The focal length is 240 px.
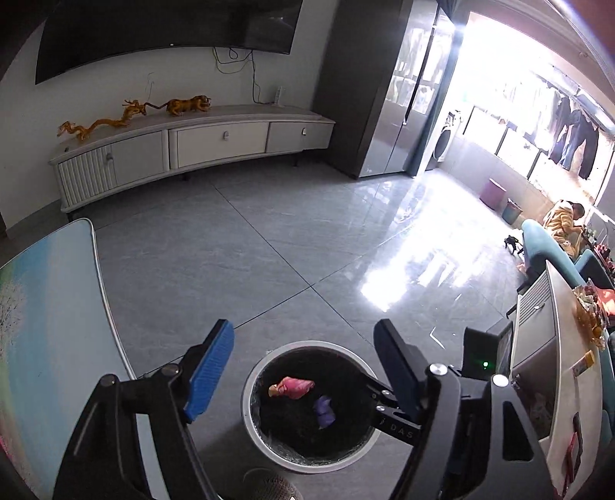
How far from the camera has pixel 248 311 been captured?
73.3cm

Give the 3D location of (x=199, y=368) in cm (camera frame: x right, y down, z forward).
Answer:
(-4.1, 4.3, 7.9)

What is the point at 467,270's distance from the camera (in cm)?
120.8

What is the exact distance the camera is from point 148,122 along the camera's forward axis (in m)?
0.821

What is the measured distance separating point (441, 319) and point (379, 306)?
31.3 centimetres

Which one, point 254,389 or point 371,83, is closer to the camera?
point 254,389

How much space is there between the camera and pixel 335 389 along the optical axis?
45.1cm

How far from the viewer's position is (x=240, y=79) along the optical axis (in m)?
1.145

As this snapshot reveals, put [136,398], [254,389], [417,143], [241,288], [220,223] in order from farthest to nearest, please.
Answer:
[417,143]
[220,223]
[241,288]
[254,389]
[136,398]

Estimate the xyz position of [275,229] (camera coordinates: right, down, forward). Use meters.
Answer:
(-0.131, -0.134, 1.062)

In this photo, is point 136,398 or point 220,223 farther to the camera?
point 220,223

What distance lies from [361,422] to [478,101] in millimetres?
4073

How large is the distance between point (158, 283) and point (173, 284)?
58mm

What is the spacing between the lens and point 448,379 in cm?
6.5

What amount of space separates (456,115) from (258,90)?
109.07 inches

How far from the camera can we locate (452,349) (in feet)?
2.534

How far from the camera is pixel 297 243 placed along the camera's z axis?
1.025 meters

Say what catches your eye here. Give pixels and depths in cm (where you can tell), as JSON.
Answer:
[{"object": "round white-rimmed trash bin", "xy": [250, 415], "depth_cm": 30.1}, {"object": "counter", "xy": [561, 369]}, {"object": "white TV cabinet", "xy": [191, 146], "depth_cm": 102.0}, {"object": "purple crumpled wrapper", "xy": [324, 409], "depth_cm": 35.3}, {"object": "red-pink snack wrapper", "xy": [291, 387], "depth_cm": 31.7}]
